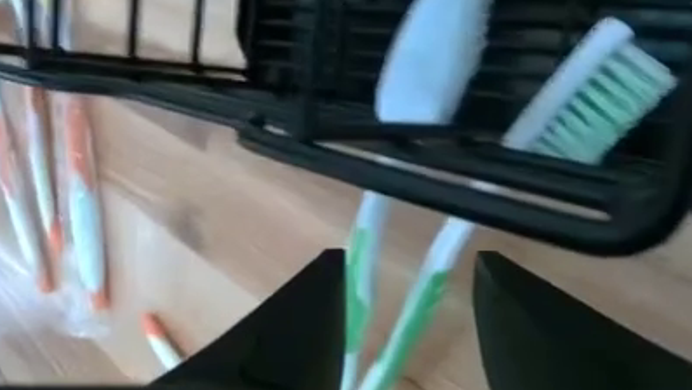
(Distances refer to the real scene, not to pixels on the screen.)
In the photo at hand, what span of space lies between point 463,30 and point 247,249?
0.515ft

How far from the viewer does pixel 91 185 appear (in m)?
0.294

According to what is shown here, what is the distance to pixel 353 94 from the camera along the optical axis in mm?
182

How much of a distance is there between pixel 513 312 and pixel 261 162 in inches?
5.92

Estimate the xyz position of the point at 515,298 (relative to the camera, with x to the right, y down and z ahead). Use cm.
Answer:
(2.5, 1.5, 8.2)

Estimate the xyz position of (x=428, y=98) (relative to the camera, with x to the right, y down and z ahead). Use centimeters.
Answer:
(1.4, -1.6, 9.4)

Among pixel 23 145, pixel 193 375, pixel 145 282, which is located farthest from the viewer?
pixel 23 145

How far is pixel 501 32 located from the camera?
15.1cm

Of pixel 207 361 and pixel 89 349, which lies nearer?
pixel 207 361

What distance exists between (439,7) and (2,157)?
35.5cm

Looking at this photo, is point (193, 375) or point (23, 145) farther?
point (23, 145)

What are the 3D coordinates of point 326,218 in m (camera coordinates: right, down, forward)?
(-0.007, 0.008, 0.200)

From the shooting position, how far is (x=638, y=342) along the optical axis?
69 millimetres

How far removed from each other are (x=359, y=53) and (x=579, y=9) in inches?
2.72

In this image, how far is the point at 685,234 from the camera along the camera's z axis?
131mm

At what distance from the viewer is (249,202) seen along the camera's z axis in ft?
0.735

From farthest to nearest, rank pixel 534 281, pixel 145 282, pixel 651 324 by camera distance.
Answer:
pixel 145 282, pixel 651 324, pixel 534 281

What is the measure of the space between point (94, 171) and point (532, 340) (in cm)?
27.0

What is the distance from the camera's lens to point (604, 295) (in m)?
0.144

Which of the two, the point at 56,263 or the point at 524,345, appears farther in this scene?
the point at 56,263

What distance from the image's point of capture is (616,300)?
14.2cm

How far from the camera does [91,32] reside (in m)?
0.287
